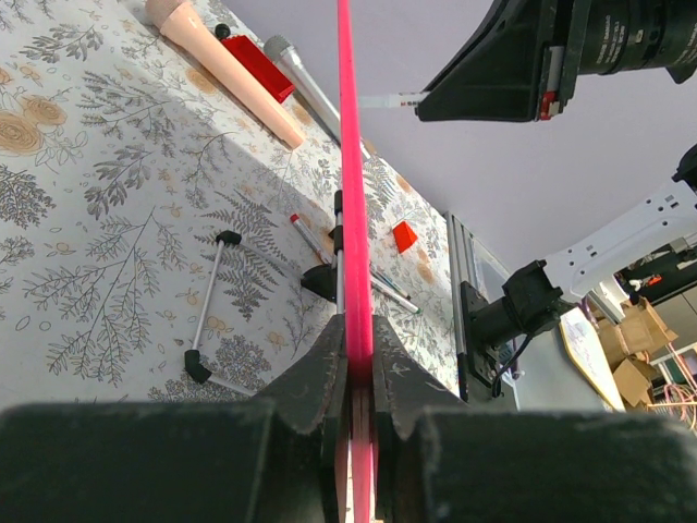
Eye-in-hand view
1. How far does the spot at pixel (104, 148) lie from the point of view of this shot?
Estimated at 40.2 centimetres.
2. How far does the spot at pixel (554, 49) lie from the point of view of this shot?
Estimated at 29.6 centimetres.
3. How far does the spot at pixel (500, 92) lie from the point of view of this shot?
Estimated at 32.5 centimetres.
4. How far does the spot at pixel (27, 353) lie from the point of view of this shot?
Estimated at 27.4 centimetres.
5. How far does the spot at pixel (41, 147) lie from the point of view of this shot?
Estimated at 35.9 centimetres.
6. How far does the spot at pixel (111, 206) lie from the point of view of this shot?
Estimated at 37.5 centimetres.
